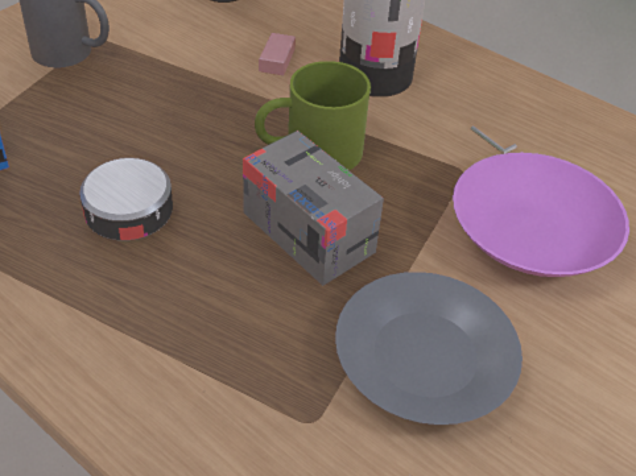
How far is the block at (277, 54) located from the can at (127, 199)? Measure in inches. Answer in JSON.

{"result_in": 11.7}

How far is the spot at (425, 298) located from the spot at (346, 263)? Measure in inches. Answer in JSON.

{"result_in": 3.0}

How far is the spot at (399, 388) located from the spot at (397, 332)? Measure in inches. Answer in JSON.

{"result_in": 2.2}

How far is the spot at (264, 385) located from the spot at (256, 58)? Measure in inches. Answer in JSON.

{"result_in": 18.1}

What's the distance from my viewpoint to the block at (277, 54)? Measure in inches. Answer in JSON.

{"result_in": 38.3}

